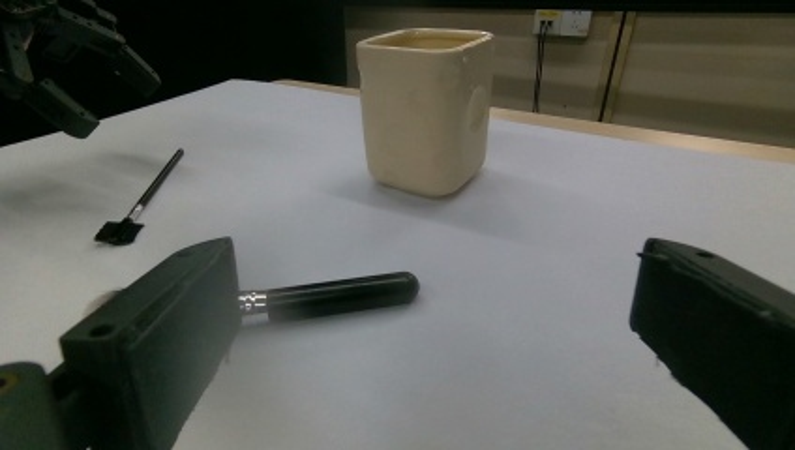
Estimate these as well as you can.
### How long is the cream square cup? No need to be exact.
135mm

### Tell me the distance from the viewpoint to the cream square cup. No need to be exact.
256mm

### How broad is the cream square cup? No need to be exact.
94mm

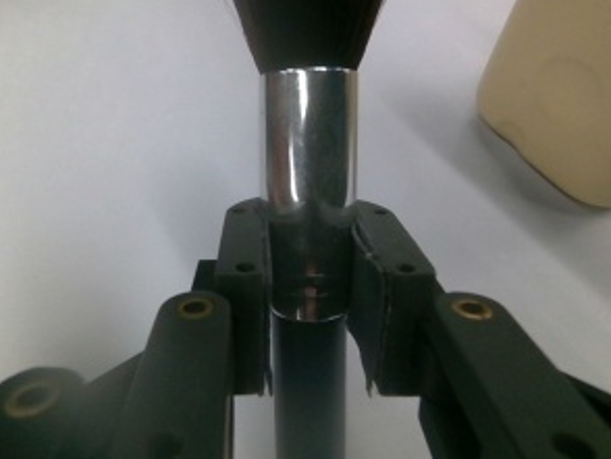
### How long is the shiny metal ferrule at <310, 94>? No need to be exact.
44mm

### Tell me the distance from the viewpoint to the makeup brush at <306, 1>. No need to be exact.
69mm

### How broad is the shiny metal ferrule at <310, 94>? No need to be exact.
15mm

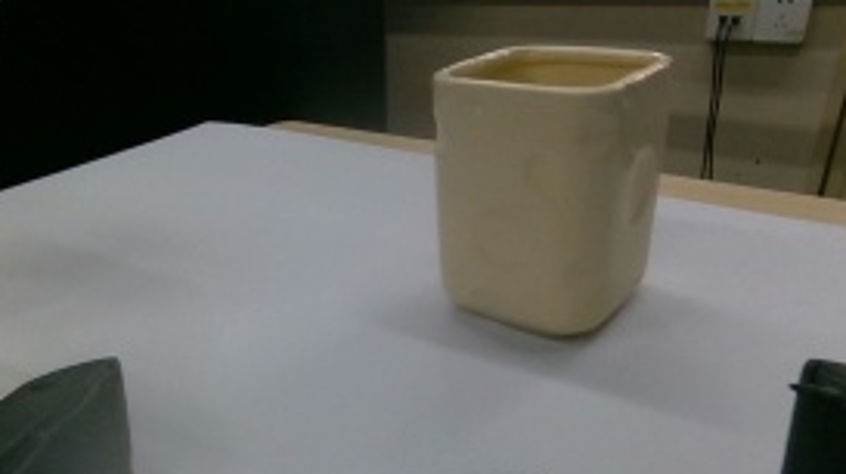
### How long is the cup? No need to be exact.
134mm

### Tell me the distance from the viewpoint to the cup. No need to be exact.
245mm

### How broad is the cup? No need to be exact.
93mm

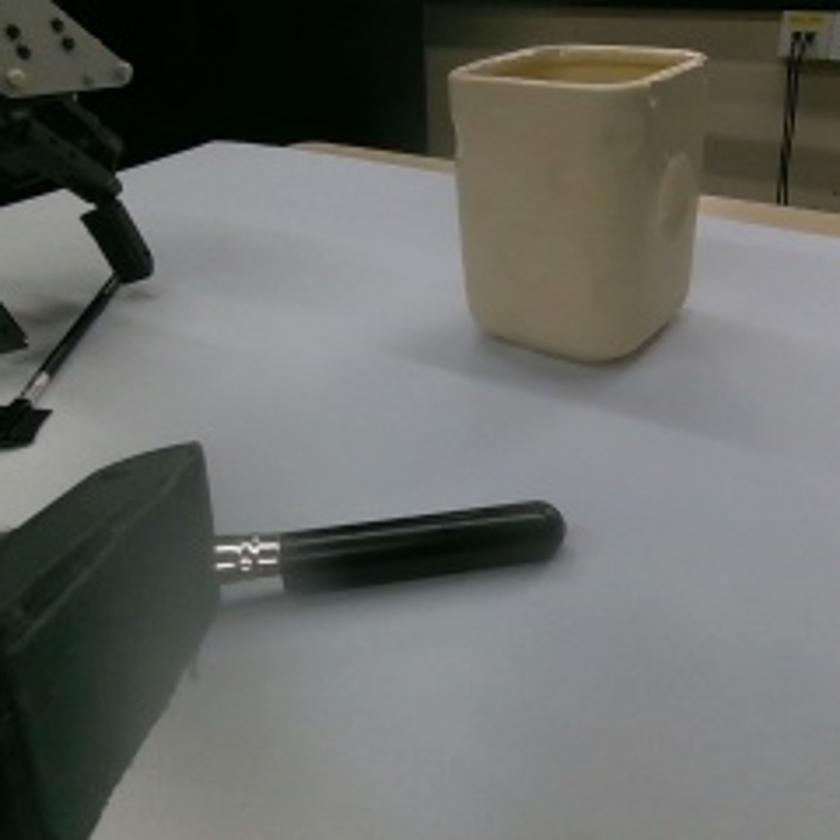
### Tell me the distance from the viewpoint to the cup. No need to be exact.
253mm

